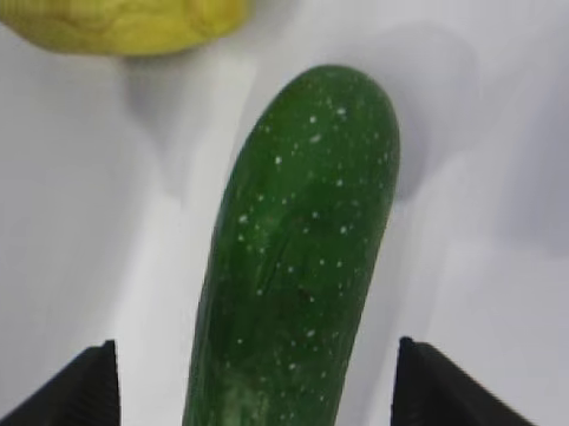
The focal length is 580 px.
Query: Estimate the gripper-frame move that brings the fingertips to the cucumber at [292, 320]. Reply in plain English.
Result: 1.0 centimeters right, 0.1 centimeters up and 2.5 centimeters forward in the hand's frame.
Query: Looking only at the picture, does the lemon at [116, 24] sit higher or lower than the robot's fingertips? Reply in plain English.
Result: The lemon at [116, 24] is higher in the picture.
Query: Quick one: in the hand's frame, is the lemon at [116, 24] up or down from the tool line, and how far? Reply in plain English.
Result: 6.8 centimeters up relative to the gripper axis.
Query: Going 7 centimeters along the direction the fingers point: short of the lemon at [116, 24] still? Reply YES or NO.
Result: NO
